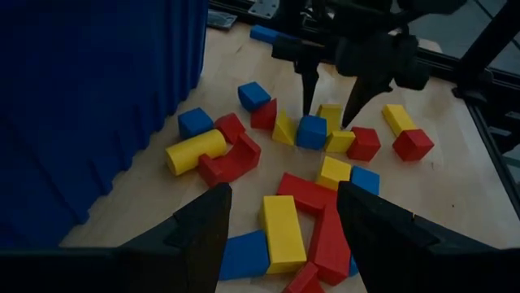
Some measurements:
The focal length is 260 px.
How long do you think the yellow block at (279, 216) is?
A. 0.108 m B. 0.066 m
B
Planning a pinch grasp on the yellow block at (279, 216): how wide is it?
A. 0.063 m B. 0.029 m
B
